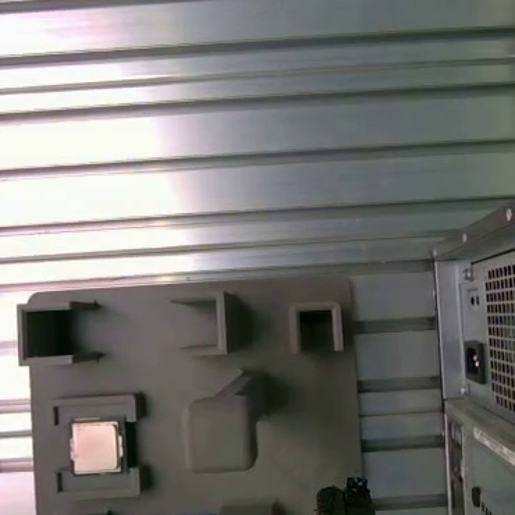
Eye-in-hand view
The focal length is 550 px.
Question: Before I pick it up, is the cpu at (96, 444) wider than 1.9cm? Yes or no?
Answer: yes

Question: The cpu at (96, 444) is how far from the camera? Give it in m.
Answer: 0.354m

